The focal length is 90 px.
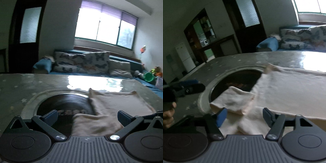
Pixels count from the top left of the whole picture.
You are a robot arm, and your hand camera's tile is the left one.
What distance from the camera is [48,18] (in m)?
1.61

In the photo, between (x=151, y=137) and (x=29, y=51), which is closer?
(x=151, y=137)

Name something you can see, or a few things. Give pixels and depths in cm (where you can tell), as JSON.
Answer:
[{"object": "table", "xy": [12, 90], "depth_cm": 34.8}, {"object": "dark round inset", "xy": [64, 104], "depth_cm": 33.1}, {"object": "cream garment", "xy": [118, 104], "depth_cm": 35.3}, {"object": "green bucket", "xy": [149, 77], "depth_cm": 183.6}, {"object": "blue sofa", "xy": [149, 86]}]

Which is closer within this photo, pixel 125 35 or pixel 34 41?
pixel 34 41

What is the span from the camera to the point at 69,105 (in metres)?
0.33

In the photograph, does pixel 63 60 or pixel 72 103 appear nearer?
pixel 72 103

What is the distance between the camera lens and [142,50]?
2.12 metres

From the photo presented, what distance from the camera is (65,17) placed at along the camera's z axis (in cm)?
165.9

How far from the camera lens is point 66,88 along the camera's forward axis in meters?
0.44

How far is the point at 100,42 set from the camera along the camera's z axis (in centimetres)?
270.8

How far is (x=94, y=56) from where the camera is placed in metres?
1.87

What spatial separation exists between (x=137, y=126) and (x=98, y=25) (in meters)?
3.04

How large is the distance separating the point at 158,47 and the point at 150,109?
251.1cm

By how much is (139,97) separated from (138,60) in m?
2.68

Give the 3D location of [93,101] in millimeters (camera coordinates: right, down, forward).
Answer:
(44, 76, 349)

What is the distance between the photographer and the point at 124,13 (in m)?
2.33

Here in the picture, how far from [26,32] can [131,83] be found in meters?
2.65

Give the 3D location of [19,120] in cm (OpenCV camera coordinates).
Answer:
(-6.4, 3.8, 7.4)
